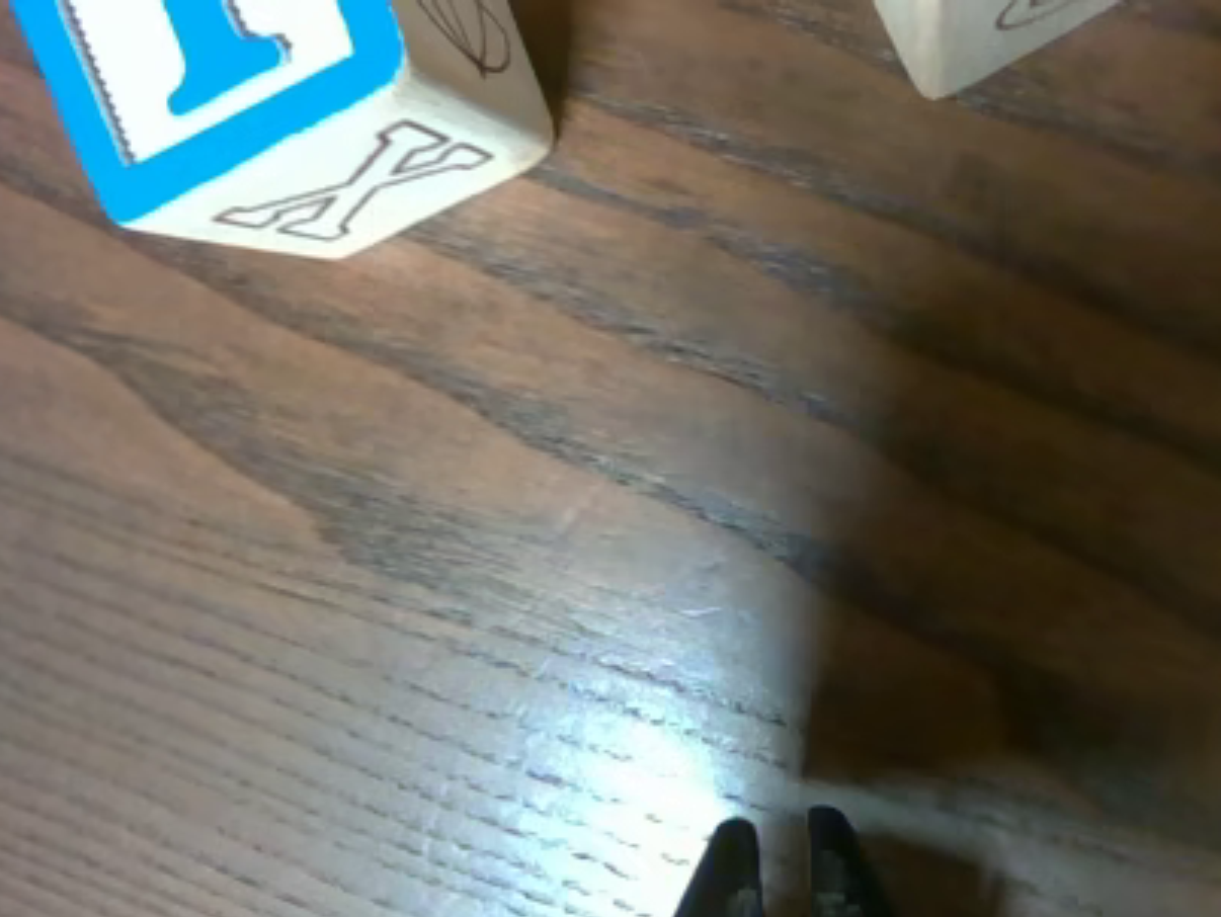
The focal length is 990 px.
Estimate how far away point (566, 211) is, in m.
0.10
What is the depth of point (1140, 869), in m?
0.10
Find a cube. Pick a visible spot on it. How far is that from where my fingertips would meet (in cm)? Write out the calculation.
Where the fingertips would meet: pixel (750, 903), depth ≈ 9.5 cm
Cube: pixel (287, 122), depth ≈ 7.5 cm
Forward = object depth − fingertip depth = 7.5 − 9.5 = -2.0 cm
Right of the fingertips ≈ -3.5 cm
Down from the fingertips ≈ -6.7 cm
Straight-line distance = √(forward² + right² + down²) = √((-2.0)² + (-3.5)² + (-6.7)²) = 7.8 cm
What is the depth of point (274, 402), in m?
0.11
